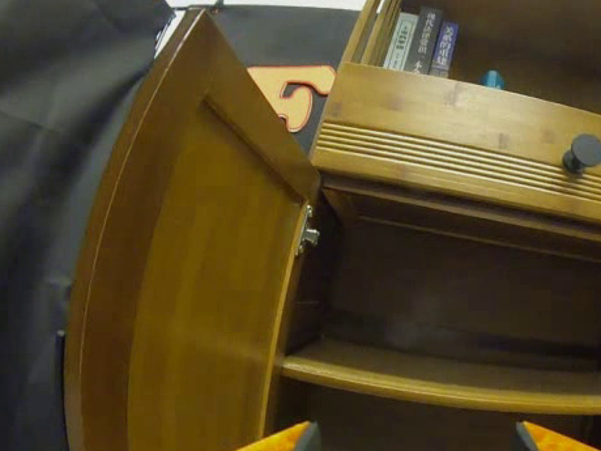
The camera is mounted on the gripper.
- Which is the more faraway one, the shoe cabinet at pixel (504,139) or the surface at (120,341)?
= shoe cabinet at pixel (504,139)
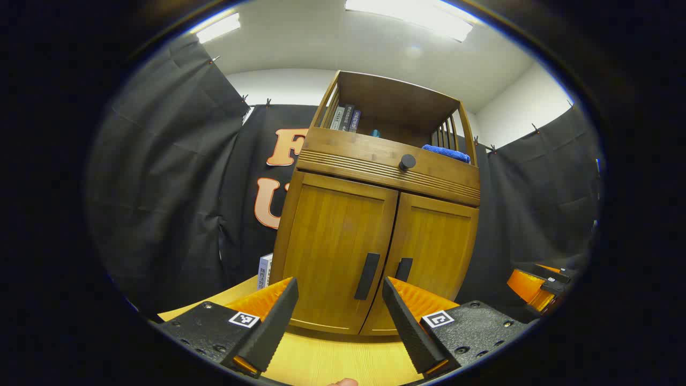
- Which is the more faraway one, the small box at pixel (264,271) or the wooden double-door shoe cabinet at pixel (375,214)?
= small box
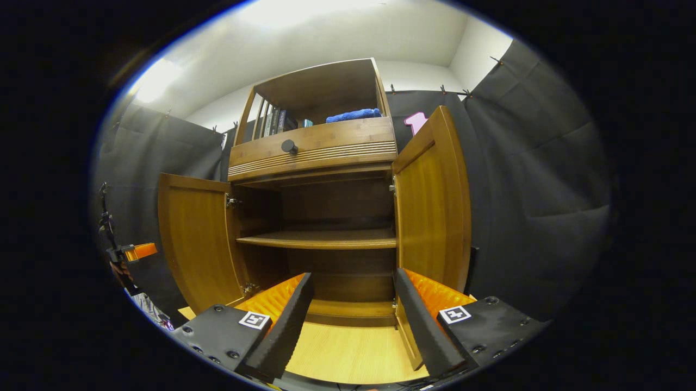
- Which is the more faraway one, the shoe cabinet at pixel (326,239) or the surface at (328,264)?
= surface at (328,264)
